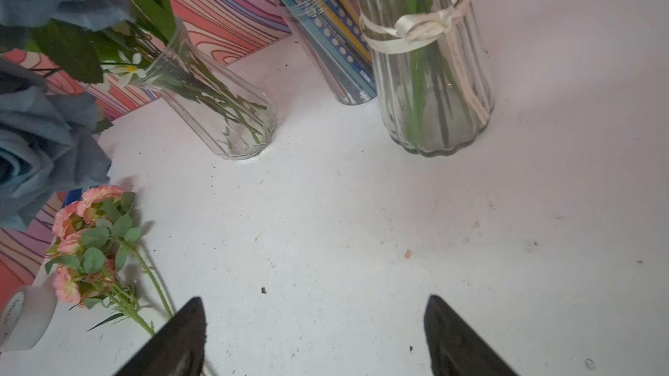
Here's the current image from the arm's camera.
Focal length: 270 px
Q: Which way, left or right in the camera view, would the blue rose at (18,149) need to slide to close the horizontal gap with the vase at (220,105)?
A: right
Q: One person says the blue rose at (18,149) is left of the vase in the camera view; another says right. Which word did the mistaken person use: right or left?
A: right
